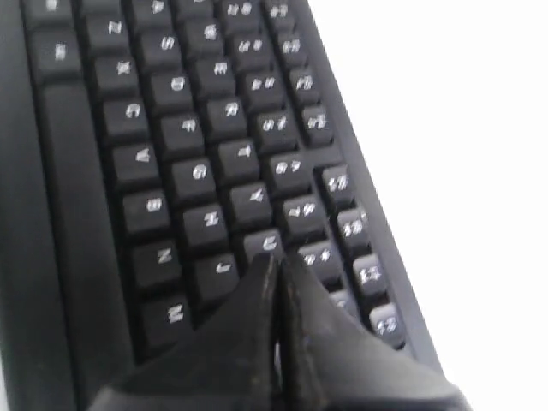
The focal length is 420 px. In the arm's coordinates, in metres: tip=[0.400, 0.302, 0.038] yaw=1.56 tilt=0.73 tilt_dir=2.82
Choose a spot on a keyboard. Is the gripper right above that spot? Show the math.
Keyboard: at (180, 143)
Going straight down, the gripper lands at: (251, 312)
Offset right in the image ≈ -0.030 m
Offset up in the image ≈ 0.062 m
Image right, in the arm's axes = (cos(yaw), sin(yaw)) = (cos(1.56), sin(1.56)) = (0.011, 1.000)
Image up, in the arm's axes = (-sin(yaw), cos(yaw)) = (-1.000, 0.011)
Move = offset right × image right + offset up × image up = -0.030 × (0.011, 1.000) + 0.062 × (-1.000, 0.011) = (-0.062, -0.029) m
New position = tip + move = (0.400, 0.302) + (-0.062, -0.029) = (0.338, 0.273) m
Length of the move = √((-0.062)² + (-0.029)²) = 0.068 m
Lined up (within 0.02 m)? 0.068 ≥ 0.02, so no
